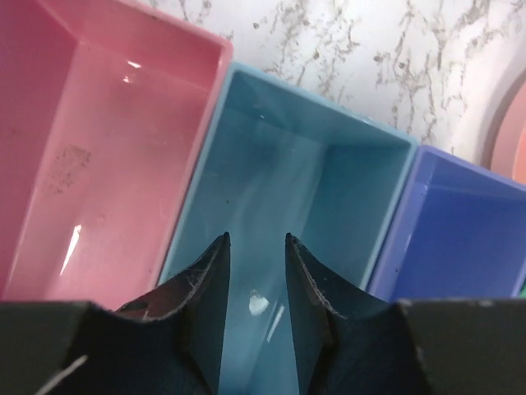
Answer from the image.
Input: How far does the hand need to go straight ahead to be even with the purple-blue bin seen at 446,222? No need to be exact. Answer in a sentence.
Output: Along the gripper's pointing direction, the purple-blue bin seen at 446,222 lies ahead of the fingertips by 3 centimeters.
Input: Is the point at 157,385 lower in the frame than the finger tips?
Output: Yes.
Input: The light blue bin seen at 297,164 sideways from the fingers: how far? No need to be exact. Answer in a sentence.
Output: The left/right gap between the gripper fingers and the light blue bin seen at 297,164 measures 2 centimeters right.
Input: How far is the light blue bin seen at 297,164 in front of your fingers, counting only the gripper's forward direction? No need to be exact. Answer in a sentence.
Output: For the fingertips to be even with the light blue bin seen at 297,164, the arm must advance 5 centimeters.
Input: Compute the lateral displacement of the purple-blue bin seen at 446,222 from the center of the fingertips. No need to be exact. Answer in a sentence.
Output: I need to move sideways to line up with the purple-blue bin seen at 446,222, and the move is 11 centimeters right.
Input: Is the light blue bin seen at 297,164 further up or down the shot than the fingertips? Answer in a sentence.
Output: In the shot, the light blue bin seen at 297,164 appears further up.
